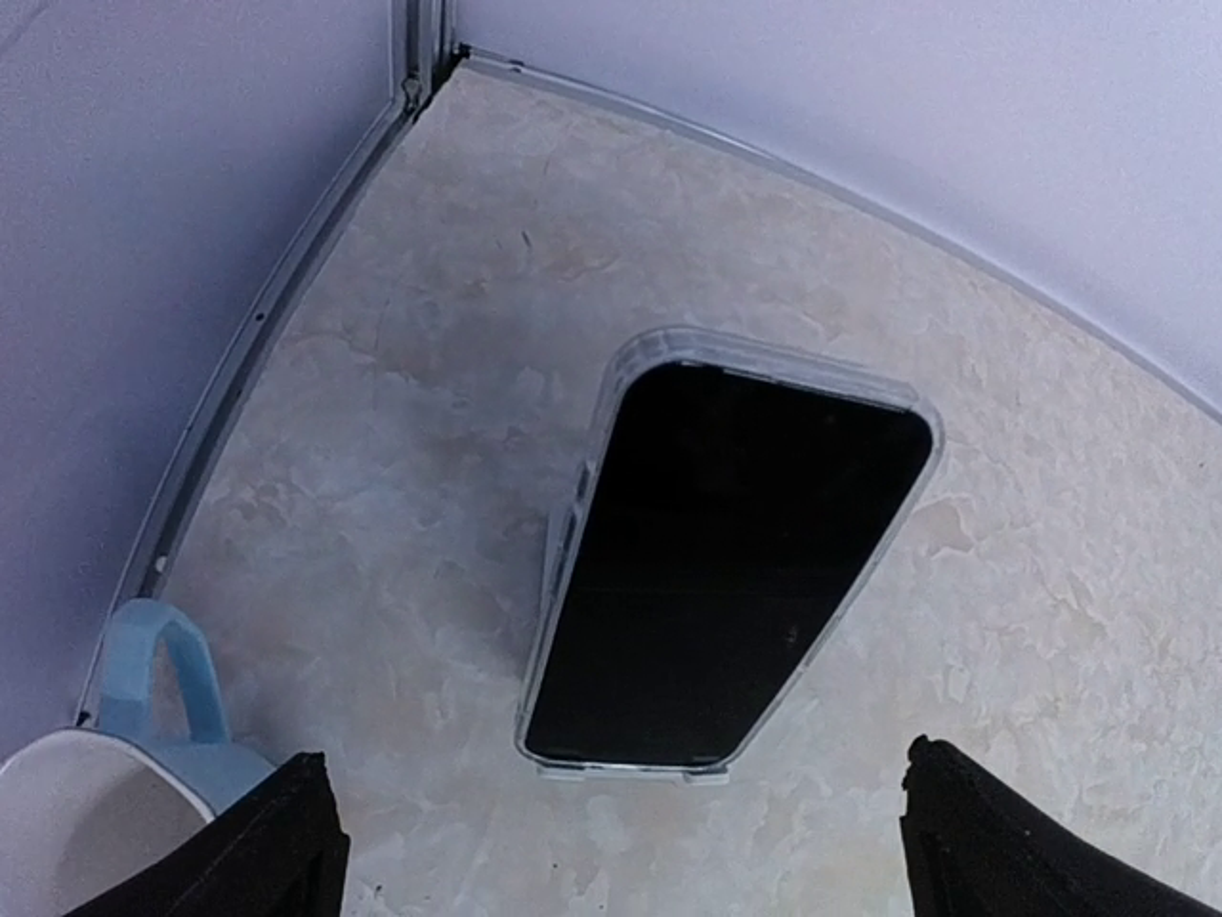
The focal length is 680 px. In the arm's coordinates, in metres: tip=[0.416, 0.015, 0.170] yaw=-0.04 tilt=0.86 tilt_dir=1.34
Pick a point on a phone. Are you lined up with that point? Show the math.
Phone: at (749, 495)
Where the gripper would land if lowered vertically: (542, 758)
Offset right in the image ≈ 0.033 m
Offset up in the image ≈ 0.056 m
Image right, in the arm's axes = (cos(yaw), sin(yaw)) = (cos(-0.04), sin(-0.04)) = (0.999, -0.040)
Image up, in the arm's axes = (-sin(yaw), cos(yaw)) = (0.040, 0.999)
Move = offset right · image right + offset up · image up = 0.033 · (0.999, -0.040) + 0.056 · (0.040, 0.999) = (0.035, 0.055) m
New position = tip + move = (0.416, 0.015) + (0.035, 0.055) = (0.451, 0.070) m
Distance to move = √(0.035² + 0.055²) = 0.065 m
Lined up (within 0.02 m)? 0.065 ≥ 0.02, so no
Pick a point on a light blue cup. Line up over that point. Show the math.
Light blue cup: at (121, 717)
Where the gripper would land if lowered vertically: (542, 758)
Offset right in the image ≈ -0.112 m
Offset up in the image ≈ 0.003 m
Image right, in the arm's axes = (cos(yaw), sin(yaw)) = (cos(-0.04), sin(-0.04)) = (0.999, -0.040)
Image up, in the arm's axes = (-sin(yaw), cos(yaw)) = (0.040, 0.999)
Move = offset right · image right + offset up · image up = -0.112 · (0.999, -0.040) + 0.003 · (0.040, 0.999) = (-0.112, 0.007) m
New position = tip + move = (0.416, 0.015) + (-0.112, 0.007) = (0.304, 0.022) m
Distance to move = √((-0.112)² + 0.007²) = 0.112 m
Lined up already (within 0.02 m)? 0.112 ≥ 0.02, so no
